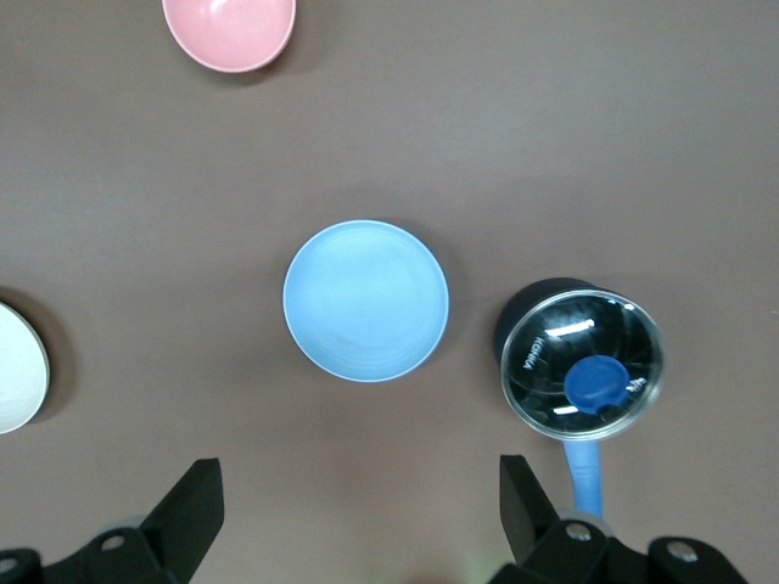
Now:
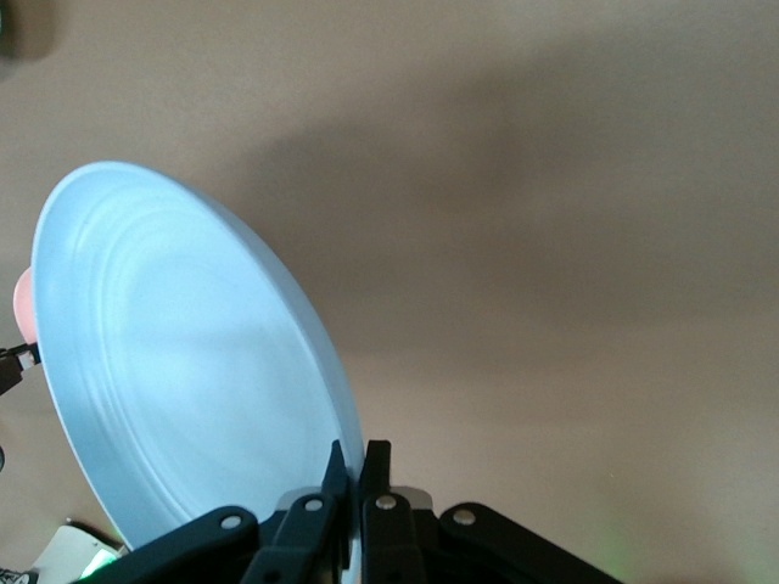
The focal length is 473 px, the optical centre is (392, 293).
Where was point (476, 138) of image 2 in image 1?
[262, 246]
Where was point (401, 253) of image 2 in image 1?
[214, 317]
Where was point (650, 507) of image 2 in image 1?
[387, 508]
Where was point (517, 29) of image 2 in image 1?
[283, 192]
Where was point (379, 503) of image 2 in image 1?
on the gripper
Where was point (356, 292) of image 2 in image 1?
[180, 346]
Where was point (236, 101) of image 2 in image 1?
[110, 211]
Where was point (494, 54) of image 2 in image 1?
[271, 203]
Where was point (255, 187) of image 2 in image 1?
[113, 268]
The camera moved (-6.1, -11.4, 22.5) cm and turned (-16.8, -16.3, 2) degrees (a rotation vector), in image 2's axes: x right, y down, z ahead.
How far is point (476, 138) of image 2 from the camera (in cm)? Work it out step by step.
Same point in image 1: (262, 246)
Lens distortion: small
Corrected for the turn = (262, 246) rotated by (16.8, 16.3, -2) degrees = (392, 104)
Parallax in x = 392 - 476 = -84 px
Pixels from centre = 392 - 392 = 0 px
Depth = (focal length · move right - pixels from centre · move ahead) / parallax = (473 · (-6.1) - 0 · 22.5) / (-84) = (-2885.3 - 0) / (-84) = -2885.3 / (-84) = 34.3 cm
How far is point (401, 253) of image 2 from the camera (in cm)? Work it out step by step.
Same point in image 1: (214, 317)
Lens distortion: small
Corrected for the turn = (214, 317) rotated by (16.8, 16.3, -2) degrees = (353, 182)
Parallax in y = 182 - 253 = -71 px
Pixels from centre = 182 - 293 = -111 px
Depth = (focal length · move down - pixels from centre · move ahead) / parallax = (473 · (-11.4) - (-111) · 22.5) / (-71) = (-5392.2 - (-2497.5)) / (-71) = -2894.7 / (-71) = 40.8 cm
